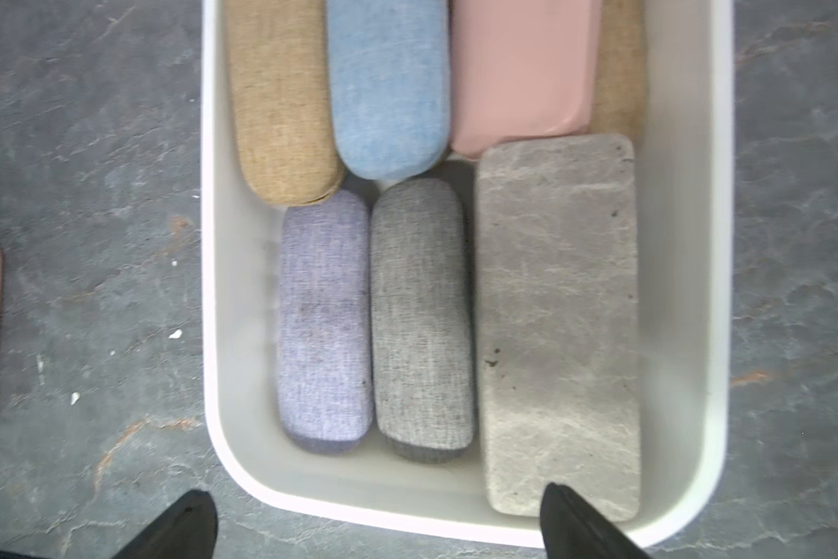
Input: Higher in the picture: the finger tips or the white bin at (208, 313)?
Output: the white bin at (208, 313)
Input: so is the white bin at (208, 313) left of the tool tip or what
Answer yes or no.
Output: yes
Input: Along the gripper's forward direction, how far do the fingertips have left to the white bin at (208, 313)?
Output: 11.5 centimeters
